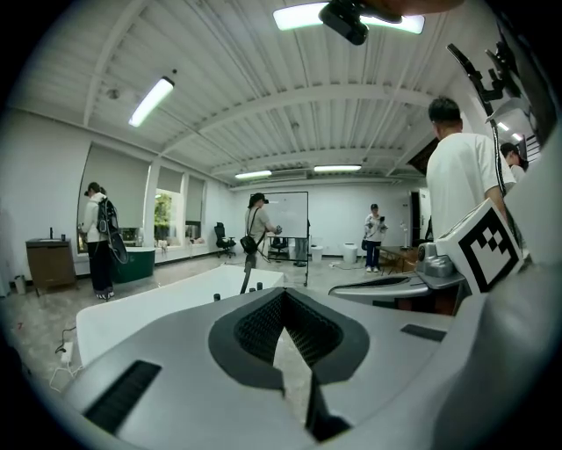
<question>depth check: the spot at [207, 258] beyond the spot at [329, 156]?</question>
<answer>yes</answer>
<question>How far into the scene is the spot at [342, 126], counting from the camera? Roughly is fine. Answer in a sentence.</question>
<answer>I'd estimate 7 feet.</answer>
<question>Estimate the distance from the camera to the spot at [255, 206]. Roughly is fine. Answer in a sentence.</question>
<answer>That's 6 feet.</answer>
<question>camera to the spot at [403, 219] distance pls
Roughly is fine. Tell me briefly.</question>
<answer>Roughly 12 feet.</answer>
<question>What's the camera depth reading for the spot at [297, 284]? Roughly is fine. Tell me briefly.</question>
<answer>Close to 7 feet.</answer>
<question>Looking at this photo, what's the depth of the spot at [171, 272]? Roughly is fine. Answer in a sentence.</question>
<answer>I'd estimate 7 feet.</answer>
